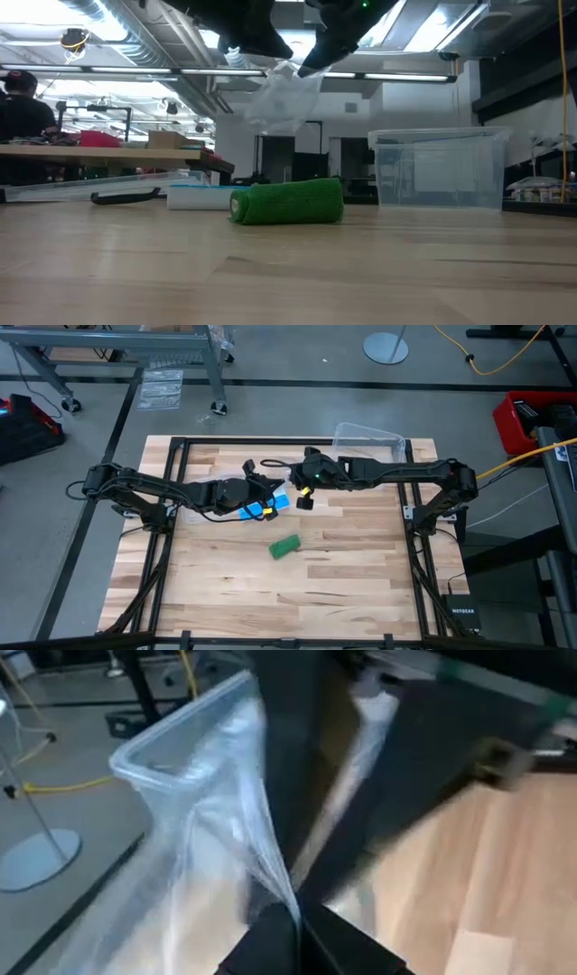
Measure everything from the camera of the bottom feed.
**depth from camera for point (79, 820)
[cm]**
~236.9 centimetres.

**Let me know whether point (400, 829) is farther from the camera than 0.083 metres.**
Yep.

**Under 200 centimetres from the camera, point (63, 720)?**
Nope.

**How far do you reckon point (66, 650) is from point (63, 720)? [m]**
~1.288 metres.

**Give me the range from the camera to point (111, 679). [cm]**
~420.7 centimetres.

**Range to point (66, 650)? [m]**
~4.584 metres.

